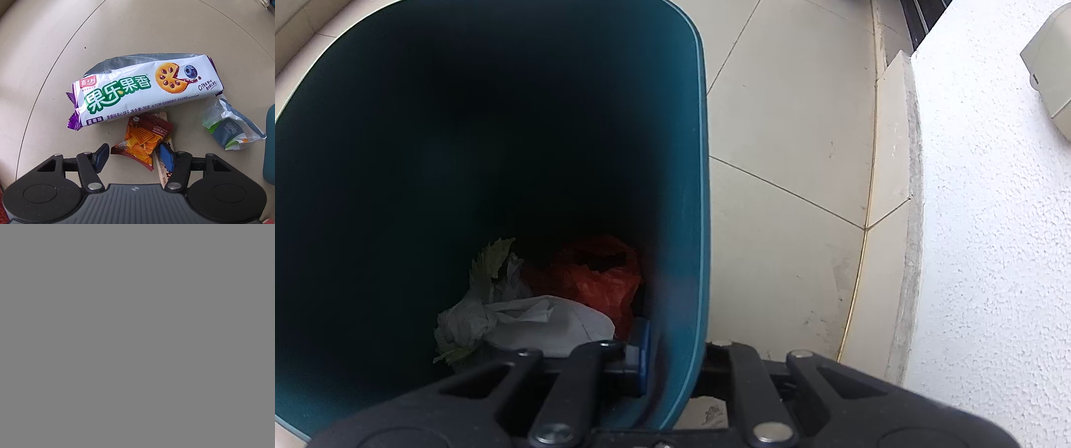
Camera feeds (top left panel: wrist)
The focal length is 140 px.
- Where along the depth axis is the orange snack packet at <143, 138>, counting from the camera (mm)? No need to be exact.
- 147 mm
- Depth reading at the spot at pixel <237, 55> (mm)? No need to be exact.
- 208 mm
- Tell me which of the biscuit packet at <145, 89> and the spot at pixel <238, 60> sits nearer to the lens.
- the biscuit packet at <145, 89>
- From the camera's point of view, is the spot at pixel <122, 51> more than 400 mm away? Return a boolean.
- false
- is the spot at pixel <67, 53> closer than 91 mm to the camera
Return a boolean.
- false
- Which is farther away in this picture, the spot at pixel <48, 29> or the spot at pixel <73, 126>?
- the spot at pixel <48, 29>
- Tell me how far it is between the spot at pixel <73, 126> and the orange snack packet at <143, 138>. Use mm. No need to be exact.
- 77 mm
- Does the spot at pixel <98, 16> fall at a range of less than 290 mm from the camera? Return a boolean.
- true
